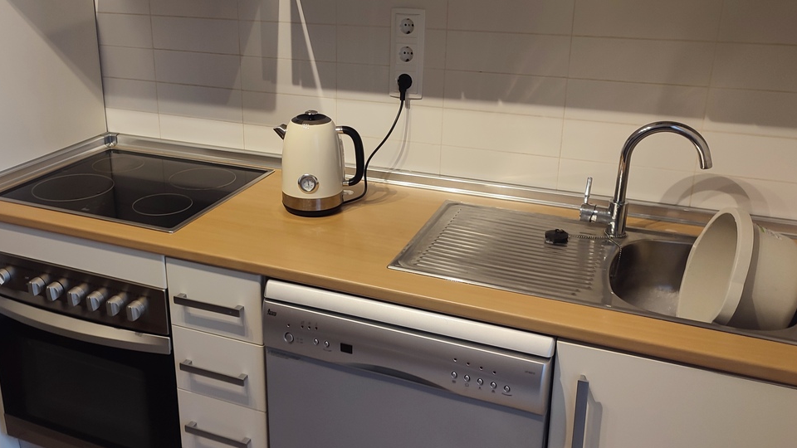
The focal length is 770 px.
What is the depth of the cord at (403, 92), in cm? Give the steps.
Edge pixels: (409, 74), (353, 202)
Real span ≈ 35.6 cm
Apparent span = √((409 - 353)² + (202 - 74)²) = 140 px
Depth = focal length · real span / apparent span = 770 · 35.6 / 140 = 195.8 cm
